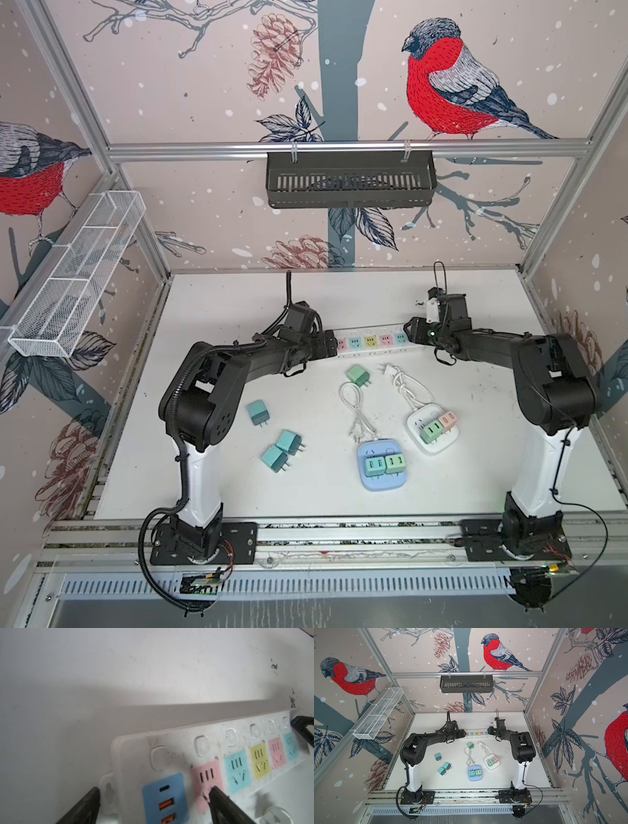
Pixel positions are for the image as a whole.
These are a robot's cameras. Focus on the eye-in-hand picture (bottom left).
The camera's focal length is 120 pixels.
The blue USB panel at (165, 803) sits 0.08 metres from the camera.
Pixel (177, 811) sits 0.09 metres from the camera.
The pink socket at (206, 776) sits 0.10 metres from the camera.
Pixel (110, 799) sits 0.10 metres from the camera.
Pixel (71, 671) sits 0.10 metres from the camera.
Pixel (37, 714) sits 0.09 metres from the camera.
